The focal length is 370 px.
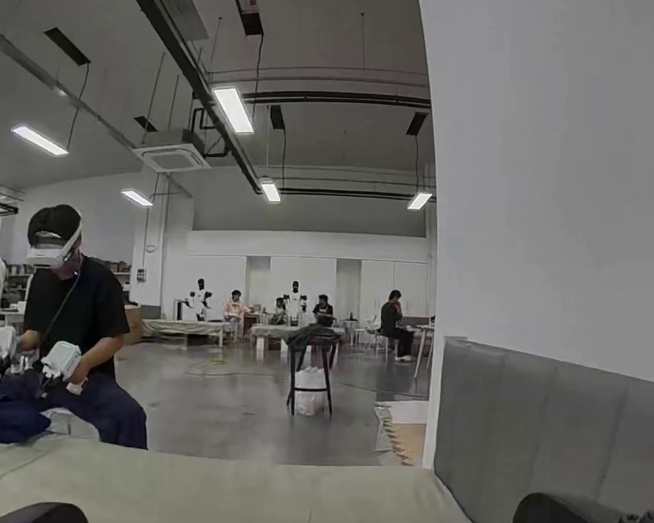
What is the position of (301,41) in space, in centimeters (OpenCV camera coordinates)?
(-37.0, -376.7, 560.6)

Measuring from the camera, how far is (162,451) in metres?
1.95

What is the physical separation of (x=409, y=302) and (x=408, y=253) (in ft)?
3.92

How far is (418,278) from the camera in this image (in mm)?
8655

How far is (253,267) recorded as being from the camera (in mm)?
8494

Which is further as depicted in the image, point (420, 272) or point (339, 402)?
point (420, 272)

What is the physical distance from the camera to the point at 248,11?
16.015ft

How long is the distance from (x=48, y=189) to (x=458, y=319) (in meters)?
11.77

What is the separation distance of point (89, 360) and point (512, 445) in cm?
137.0

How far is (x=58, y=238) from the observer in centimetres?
112.6

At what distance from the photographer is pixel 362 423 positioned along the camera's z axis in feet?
9.24

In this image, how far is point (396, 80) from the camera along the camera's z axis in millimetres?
6455

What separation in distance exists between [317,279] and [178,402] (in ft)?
18.46

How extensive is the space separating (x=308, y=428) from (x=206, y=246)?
673.9cm

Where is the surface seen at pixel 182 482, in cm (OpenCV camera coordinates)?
(-34.9, 52.7, 73.1)

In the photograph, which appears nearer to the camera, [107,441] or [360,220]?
[107,441]

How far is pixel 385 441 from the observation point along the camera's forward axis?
7.649 ft

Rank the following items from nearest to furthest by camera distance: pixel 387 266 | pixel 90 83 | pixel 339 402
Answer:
pixel 339 402, pixel 90 83, pixel 387 266

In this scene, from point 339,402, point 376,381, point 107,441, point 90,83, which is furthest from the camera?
point 90,83

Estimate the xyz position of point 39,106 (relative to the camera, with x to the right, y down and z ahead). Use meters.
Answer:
(-6.173, -3.756, 6.093)

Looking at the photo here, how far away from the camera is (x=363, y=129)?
8.73 metres

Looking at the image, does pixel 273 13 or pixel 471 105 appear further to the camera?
pixel 273 13

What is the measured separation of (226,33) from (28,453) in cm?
639.0
